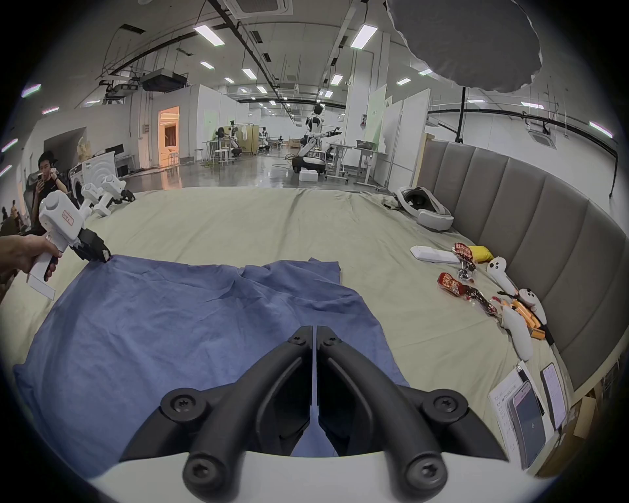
[request] Under 50 cm from the camera, the surface at (330, 314)?
[reply] yes
[request] Under 450 cm from the camera, the surface at (379, 106)?
[reply] yes
[request] Under 680 cm from the camera, the surface at (363, 147)?
[reply] yes
[request] Under 800 cm from the camera, the surface at (272, 98)?
[reply] yes
[request] Under 50 cm from the camera, the surface at (334, 295)?
[reply] yes
